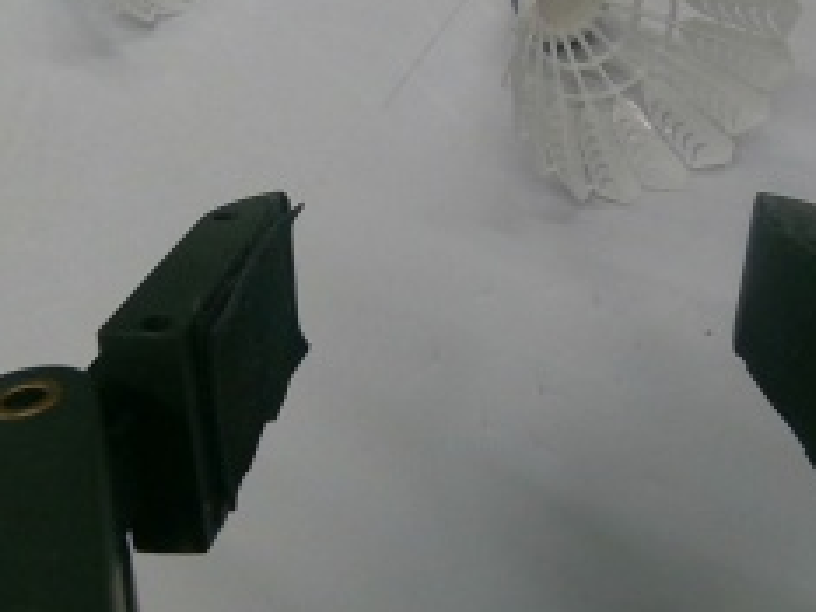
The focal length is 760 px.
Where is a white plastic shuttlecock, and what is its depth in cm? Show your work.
Pixel: (656, 8)
Edge pixels: (512, 92), (797, 18)
Size in the image = sqrt((797 - 512)**2 + (92 - 18)**2) = 294 px
True size ~ 6.3 cm
Depth = focal length * true size / size in the image = 760 * 6.3 / 294 = 16.3 cm
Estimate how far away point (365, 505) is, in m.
0.140
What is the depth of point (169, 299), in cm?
7.3
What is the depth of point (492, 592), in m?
0.127
